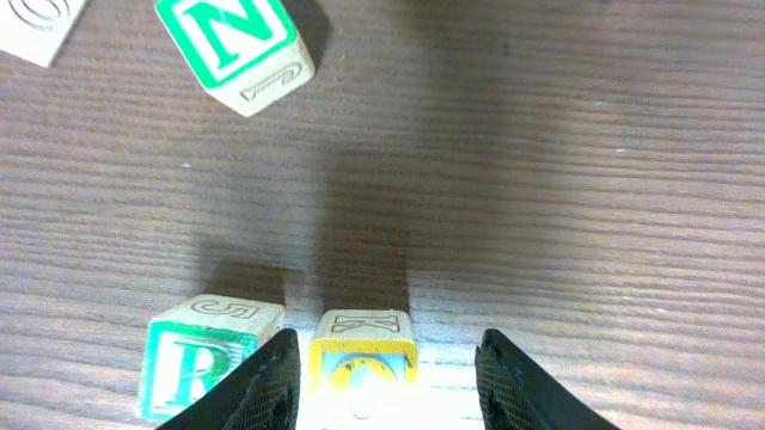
Would lining up on the green-lettered cube located at (208, 333) mean heading right? Yes or no?
No
How far must I push the gripper forward so the fingertips line up with the green-lettered cube located at (208, 333) (m)? Use a full sentence.
The remaining forward travel before the fingers are even with the green-lettered cube located at (208, 333) is 0.009m.
